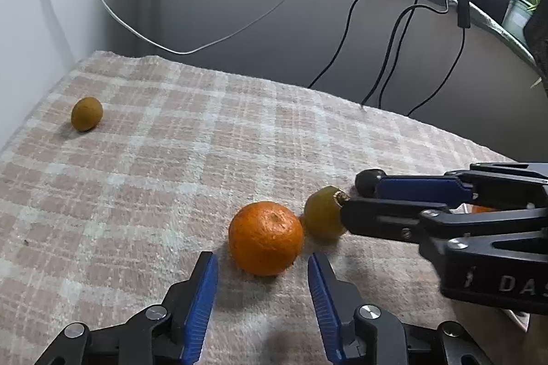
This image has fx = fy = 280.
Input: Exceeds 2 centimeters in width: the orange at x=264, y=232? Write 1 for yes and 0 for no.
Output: 1
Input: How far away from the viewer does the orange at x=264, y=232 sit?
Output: 0.130 meters.
